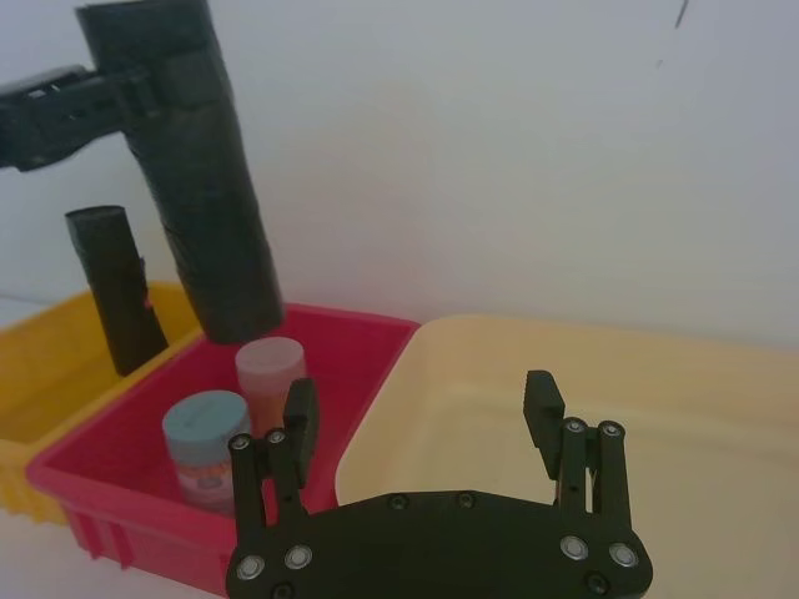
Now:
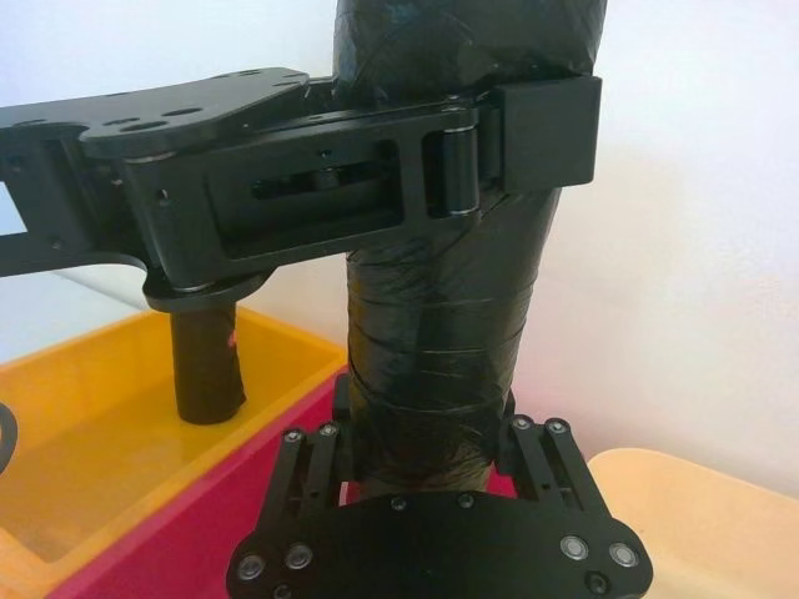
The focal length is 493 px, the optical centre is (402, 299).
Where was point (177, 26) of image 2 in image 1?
[45, 56]
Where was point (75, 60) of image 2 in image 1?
out of view
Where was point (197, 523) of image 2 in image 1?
[135, 417]
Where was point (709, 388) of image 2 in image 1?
[504, 263]
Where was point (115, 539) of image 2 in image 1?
[72, 427]
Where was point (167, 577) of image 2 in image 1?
[119, 455]
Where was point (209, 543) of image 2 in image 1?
[148, 435]
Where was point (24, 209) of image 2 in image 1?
out of view
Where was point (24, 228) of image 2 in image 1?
out of view
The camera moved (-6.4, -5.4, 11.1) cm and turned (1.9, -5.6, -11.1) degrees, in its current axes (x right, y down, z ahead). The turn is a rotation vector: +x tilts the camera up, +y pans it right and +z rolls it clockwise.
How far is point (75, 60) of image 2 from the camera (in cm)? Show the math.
In image 1: out of view, so can't triangulate
Depth by eye ≈ 47.4 cm
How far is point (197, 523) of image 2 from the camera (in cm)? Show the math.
In image 1: (135, 417)
Lens distortion: small
With the camera's turn undone = (135, 417) rotated by (-1.9, 5.6, 11.1) degrees = (174, 381)
Parallax in y = 381 - 523 = -142 px
Pixels from centre = 381 - 299 = 82 px
Depth = (focal length * move down - pixels from centre * move ahead) / parallax = (493 * (-5.4) - 82 * 11.1) / (-142) = (-2662.2 - 910.2) / (-142) = -3572.4 / (-142) = 25.2 cm
